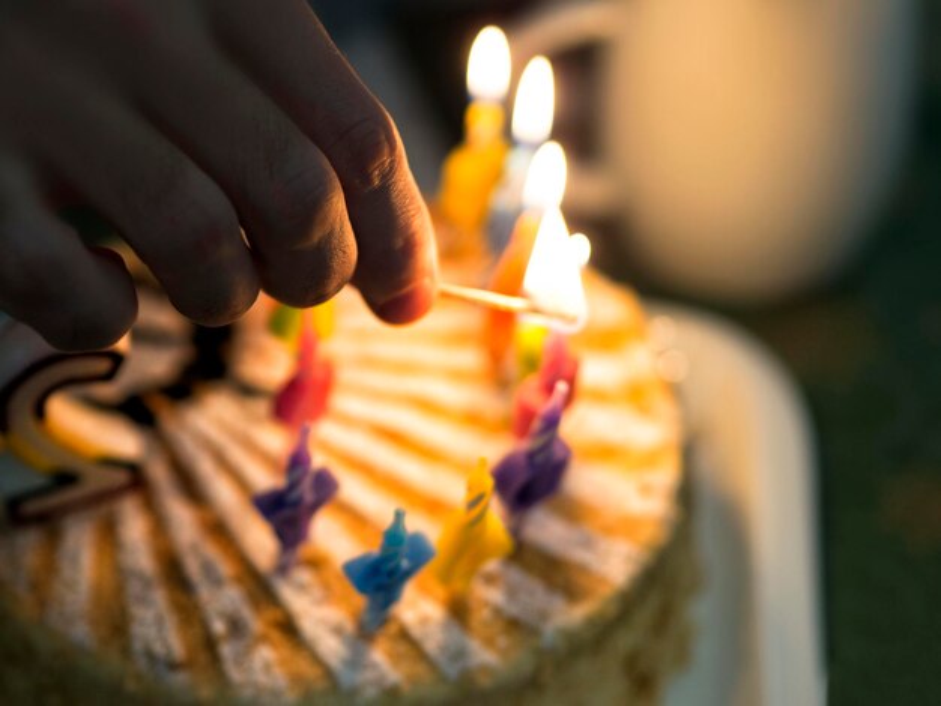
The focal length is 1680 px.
Seen from the camera, the purple candle seen at [296, 500] lies at a depth of 15.0 in.
From the image, the width of the purple candle seen at [296, 500] is estimated at 0.6 in.
